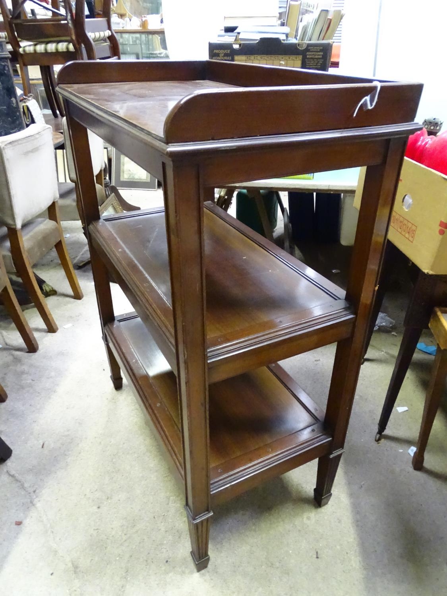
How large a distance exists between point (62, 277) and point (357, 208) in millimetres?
1596

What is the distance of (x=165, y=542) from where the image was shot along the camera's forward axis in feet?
3.36

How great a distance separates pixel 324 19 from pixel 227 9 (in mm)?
944

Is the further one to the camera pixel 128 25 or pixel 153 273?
pixel 128 25

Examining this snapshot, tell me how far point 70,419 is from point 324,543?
870mm

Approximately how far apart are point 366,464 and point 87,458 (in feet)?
2.74

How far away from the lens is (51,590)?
93 centimetres

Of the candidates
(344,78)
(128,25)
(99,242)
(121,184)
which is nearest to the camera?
(344,78)

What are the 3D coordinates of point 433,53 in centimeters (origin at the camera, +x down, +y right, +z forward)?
(-104, 90, 174)

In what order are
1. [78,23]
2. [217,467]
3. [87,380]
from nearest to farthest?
[217,467]
[87,380]
[78,23]

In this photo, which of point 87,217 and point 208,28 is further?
point 208,28

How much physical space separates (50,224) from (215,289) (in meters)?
1.24

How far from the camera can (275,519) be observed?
3.50 feet

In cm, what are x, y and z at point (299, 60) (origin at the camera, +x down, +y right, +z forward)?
(-99, 32, 170)

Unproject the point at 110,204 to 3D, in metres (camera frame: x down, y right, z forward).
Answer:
(-0.49, -0.59, 2.12)

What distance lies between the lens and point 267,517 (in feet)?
3.52

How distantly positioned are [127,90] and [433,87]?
151 centimetres

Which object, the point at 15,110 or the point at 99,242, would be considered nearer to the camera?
the point at 99,242

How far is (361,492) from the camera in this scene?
113cm

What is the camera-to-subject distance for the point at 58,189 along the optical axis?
2113 millimetres

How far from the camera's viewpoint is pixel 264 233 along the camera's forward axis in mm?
2121

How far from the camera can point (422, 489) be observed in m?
1.14

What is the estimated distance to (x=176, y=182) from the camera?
1.64 ft
